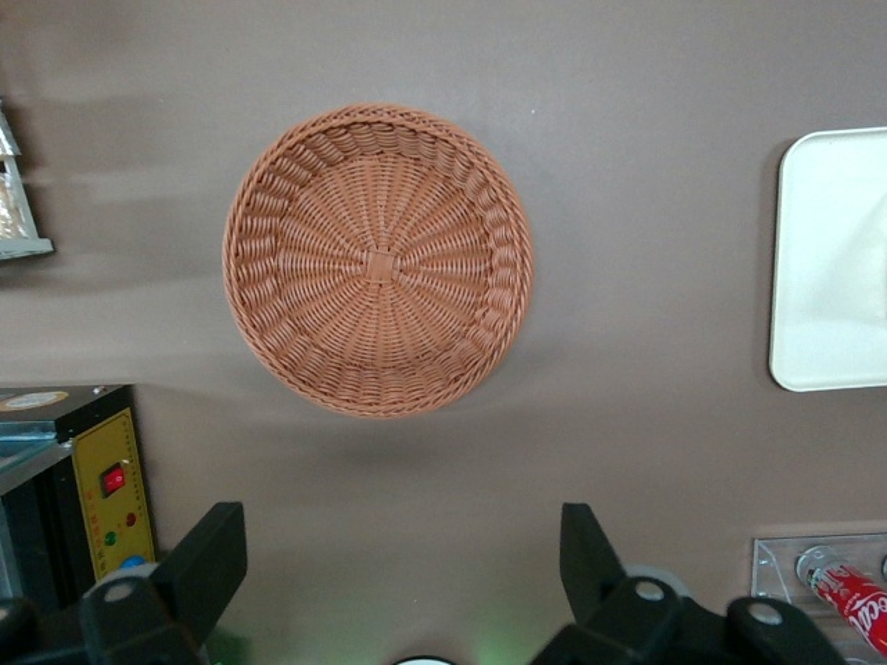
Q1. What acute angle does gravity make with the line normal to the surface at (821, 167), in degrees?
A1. 0 deg

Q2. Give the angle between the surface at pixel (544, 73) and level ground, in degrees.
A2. 0 deg

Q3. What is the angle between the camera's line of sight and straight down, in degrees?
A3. 11 deg

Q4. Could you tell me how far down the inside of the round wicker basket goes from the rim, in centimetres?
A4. 4.4 centimetres

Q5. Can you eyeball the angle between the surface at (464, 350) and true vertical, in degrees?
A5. 43 deg

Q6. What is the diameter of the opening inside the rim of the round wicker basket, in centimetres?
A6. 27.4 centimetres

